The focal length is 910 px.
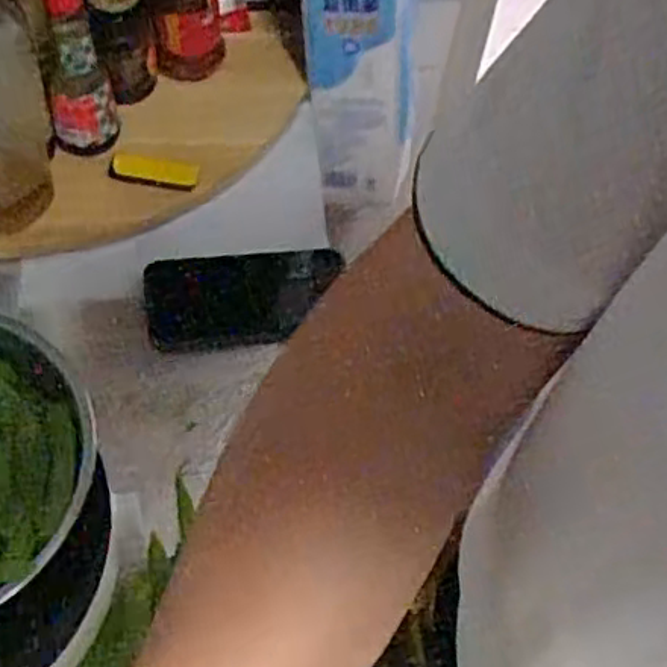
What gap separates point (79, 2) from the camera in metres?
0.71

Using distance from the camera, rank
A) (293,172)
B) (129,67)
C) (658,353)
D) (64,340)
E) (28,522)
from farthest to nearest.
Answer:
(293,172) → (129,67) → (64,340) → (28,522) → (658,353)

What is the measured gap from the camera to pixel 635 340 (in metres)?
0.27

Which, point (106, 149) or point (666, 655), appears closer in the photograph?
point (666, 655)

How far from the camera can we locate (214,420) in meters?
0.66

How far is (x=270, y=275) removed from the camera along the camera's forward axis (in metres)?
0.73

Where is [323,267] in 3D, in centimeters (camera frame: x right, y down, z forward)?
(-0.9, -5.3, 74.2)

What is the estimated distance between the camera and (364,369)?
330 mm

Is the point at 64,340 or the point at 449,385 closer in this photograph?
the point at 449,385

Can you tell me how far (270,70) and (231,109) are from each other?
5.3cm

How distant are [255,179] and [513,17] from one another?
1.206ft

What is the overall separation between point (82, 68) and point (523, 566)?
0.55m

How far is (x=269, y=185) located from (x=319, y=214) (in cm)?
7.4

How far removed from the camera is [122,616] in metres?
0.56

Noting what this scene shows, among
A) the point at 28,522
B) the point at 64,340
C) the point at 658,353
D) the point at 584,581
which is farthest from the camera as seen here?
the point at 64,340

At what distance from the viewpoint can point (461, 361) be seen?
13.08 inches

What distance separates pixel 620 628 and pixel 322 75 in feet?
2.05

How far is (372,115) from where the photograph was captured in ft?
2.90

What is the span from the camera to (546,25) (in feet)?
1.01

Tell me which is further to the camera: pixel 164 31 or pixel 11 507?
pixel 164 31

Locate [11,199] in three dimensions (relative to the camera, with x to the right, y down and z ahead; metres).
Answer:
(-0.257, -0.106, 0.715)

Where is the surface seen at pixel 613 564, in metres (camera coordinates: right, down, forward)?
(0.090, 0.075, 0.297)

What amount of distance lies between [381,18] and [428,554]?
595 mm
